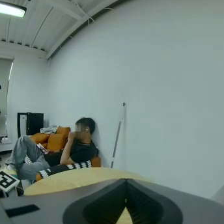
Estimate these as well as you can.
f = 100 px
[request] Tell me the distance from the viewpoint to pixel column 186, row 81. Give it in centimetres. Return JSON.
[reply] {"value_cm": 56.7}
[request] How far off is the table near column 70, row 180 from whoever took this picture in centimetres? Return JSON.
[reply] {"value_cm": 36.4}
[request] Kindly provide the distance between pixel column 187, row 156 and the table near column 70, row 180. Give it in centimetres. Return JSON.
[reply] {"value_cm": 71.9}
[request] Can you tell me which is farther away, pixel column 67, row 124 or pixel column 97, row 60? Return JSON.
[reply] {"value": "pixel column 67, row 124"}
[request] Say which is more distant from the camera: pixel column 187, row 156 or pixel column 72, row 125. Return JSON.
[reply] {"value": "pixel column 72, row 125"}
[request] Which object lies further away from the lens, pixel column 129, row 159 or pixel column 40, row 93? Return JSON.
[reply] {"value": "pixel column 40, row 93"}
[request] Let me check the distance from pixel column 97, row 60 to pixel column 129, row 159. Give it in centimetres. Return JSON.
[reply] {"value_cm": 117.1}
